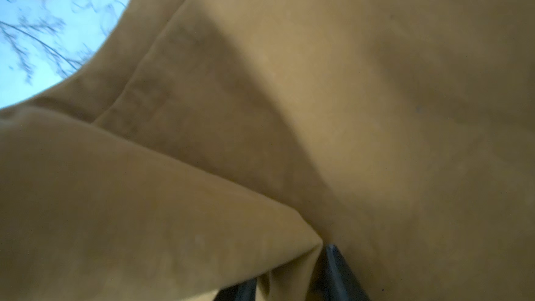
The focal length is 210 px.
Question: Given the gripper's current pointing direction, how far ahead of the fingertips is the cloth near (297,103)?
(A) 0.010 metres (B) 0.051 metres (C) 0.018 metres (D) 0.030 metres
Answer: D

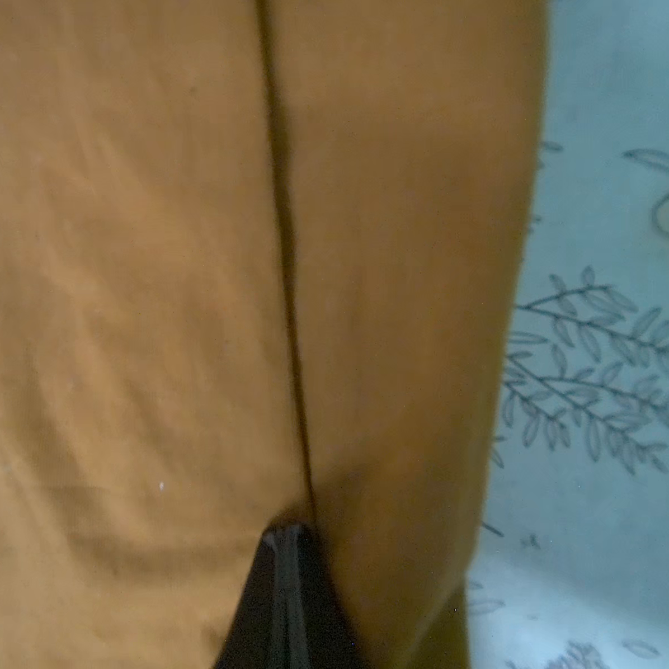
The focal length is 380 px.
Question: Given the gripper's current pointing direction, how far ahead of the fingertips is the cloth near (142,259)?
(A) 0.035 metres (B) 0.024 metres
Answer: B

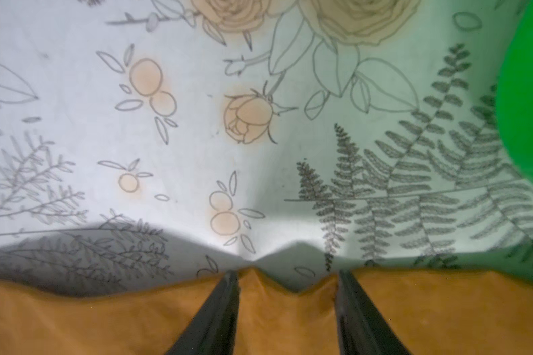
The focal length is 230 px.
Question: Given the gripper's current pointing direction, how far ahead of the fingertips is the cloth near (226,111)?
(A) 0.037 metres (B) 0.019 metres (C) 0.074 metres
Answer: B

